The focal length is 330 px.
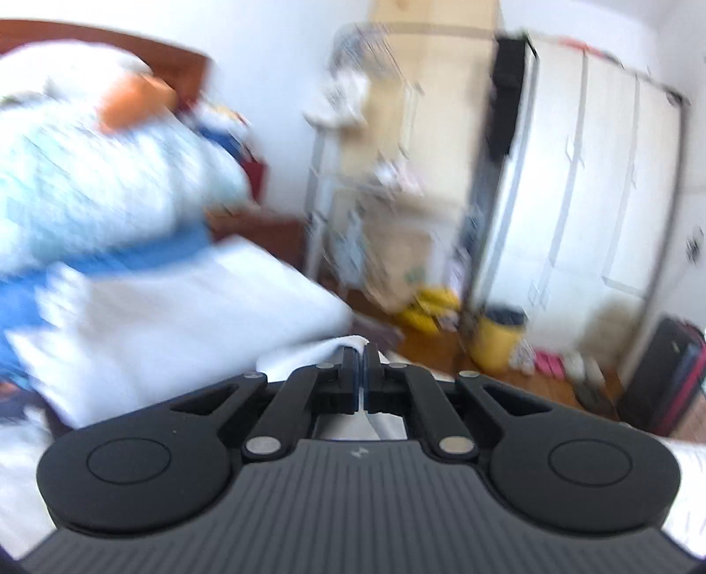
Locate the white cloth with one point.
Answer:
(309, 353)

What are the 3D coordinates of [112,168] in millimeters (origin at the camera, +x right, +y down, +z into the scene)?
(-291, -125, 292)

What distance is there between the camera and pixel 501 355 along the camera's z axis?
4.546 feet

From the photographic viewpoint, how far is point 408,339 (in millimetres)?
1588

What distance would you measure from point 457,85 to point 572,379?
174.1cm

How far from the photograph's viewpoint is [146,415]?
0.201 feet

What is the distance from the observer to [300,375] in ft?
0.316

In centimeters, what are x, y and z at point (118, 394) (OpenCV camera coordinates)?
(-14.2, 7.1, 14.6)

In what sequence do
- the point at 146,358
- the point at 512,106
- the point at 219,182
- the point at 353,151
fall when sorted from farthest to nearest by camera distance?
the point at 353,151
the point at 512,106
the point at 219,182
the point at 146,358

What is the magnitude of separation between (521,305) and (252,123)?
5.384 ft

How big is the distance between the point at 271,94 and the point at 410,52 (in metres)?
0.935

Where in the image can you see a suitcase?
(666, 389)

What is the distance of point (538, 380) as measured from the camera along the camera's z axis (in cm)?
139.0

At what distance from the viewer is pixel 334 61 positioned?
1565 mm

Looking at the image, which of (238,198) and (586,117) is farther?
(586,117)

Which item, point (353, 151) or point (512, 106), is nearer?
point (512, 106)

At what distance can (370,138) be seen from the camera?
1874 millimetres

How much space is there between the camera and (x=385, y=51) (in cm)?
150.0

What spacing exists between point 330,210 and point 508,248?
1005mm

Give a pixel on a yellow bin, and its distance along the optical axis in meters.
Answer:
[497,340], 1.366 meters
